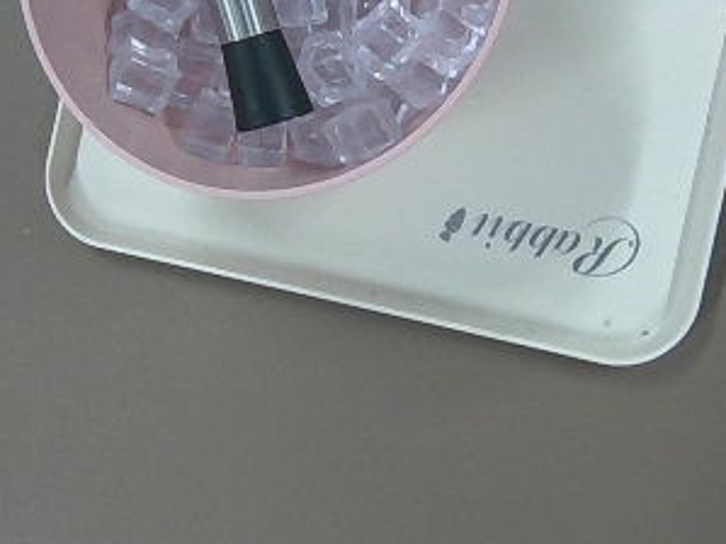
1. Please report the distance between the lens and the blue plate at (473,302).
I can't find the blue plate in this picture.
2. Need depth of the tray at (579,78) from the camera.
49.9 centimeters
